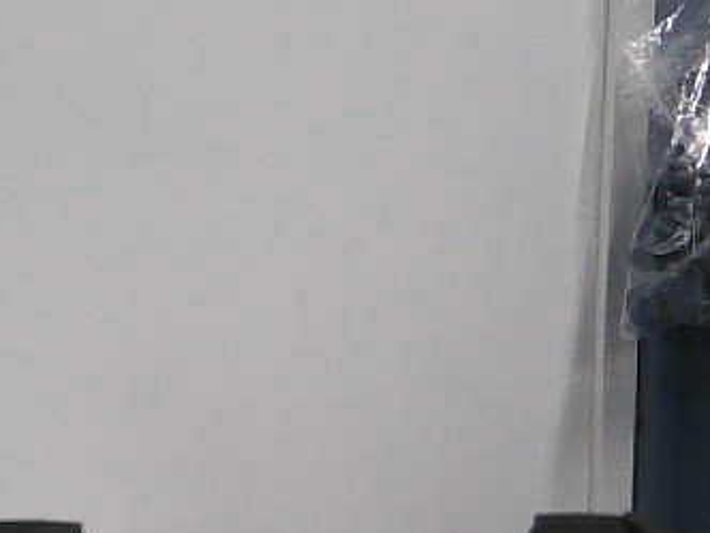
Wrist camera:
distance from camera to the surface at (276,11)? About 65.3 cm.
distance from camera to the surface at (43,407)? About 67.6 cm.
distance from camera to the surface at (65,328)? About 66.9 cm.
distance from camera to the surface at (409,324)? About 70.1 cm.
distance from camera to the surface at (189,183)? About 66.4 cm.
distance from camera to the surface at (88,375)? About 67.6 cm.
